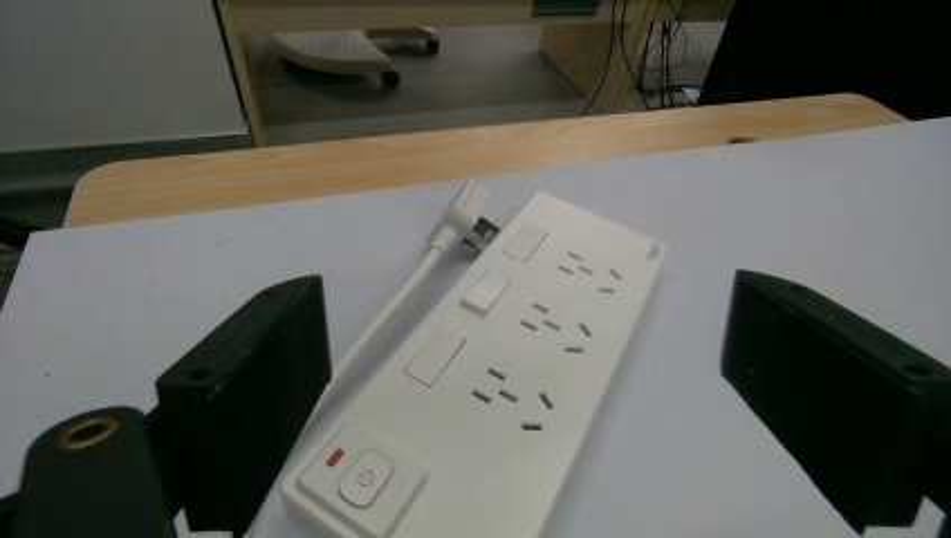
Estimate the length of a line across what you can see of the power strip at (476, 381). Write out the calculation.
True span ~ 8.5 cm
Edges: (416, 330), (570, 463)
Apparent span = sqrt((570 - 416)**2 + (463 - 330)**2) = 203 px
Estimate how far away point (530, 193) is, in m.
0.341
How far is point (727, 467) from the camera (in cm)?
21.6
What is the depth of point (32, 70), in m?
1.095
